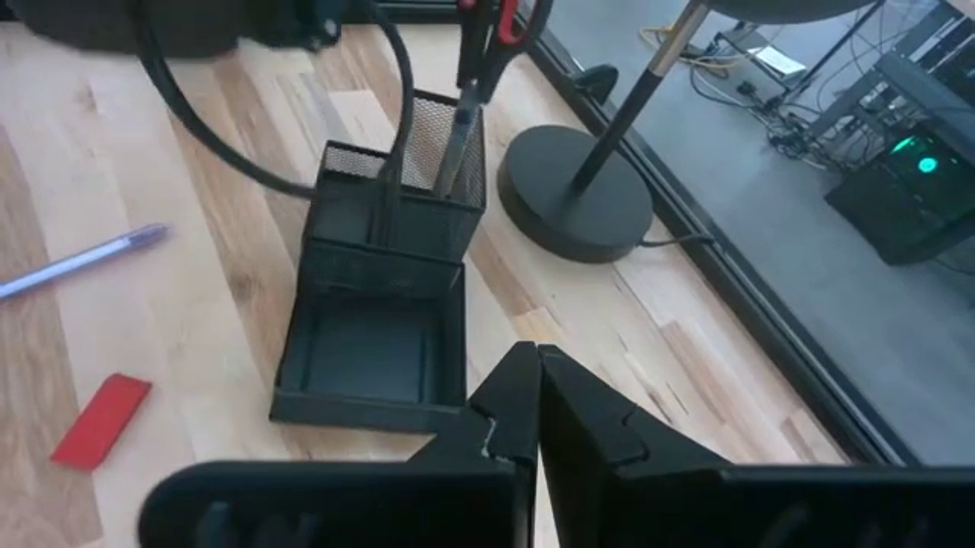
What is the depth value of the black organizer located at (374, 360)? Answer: 32.7 cm
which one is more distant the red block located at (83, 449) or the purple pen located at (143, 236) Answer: the purple pen
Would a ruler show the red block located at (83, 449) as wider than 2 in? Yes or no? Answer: no
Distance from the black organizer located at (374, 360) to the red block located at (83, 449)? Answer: 15.5 cm
